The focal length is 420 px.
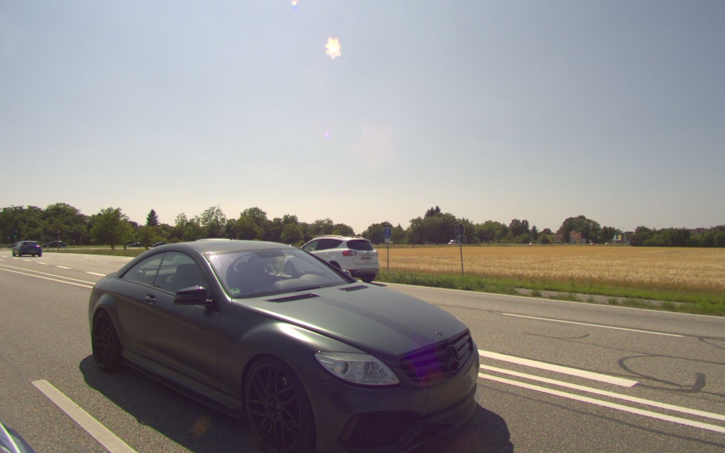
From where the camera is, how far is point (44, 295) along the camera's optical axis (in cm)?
1097

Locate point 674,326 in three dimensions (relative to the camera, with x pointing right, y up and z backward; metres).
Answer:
(5.63, -1.76, -7.88)

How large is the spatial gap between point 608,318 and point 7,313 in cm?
1212

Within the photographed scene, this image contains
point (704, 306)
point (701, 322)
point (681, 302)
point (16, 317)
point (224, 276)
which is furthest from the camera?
point (681, 302)

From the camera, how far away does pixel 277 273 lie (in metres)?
5.25

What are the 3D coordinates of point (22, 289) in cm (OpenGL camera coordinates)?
(-1052, -189, -1276)

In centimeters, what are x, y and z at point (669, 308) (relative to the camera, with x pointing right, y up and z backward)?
(771, -201, -1095)

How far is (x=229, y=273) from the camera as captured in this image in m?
5.21

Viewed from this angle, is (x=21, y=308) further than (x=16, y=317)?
Yes

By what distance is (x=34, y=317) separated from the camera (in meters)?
7.91

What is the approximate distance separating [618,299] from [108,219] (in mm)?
75883

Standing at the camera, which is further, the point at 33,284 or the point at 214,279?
the point at 33,284

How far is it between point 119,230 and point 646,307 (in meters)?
77.1

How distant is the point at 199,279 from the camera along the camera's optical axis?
5470 mm

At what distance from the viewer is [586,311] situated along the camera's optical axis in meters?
9.57

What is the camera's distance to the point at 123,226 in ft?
234

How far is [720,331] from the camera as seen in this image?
24.6 ft

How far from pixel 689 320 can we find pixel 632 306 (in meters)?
3.04

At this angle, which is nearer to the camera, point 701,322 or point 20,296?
point 701,322

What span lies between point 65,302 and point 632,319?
1246 centimetres

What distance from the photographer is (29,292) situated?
12015 mm

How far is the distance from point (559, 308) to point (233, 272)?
26.3 ft

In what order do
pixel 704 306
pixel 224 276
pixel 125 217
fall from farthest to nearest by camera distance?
pixel 125 217 → pixel 704 306 → pixel 224 276
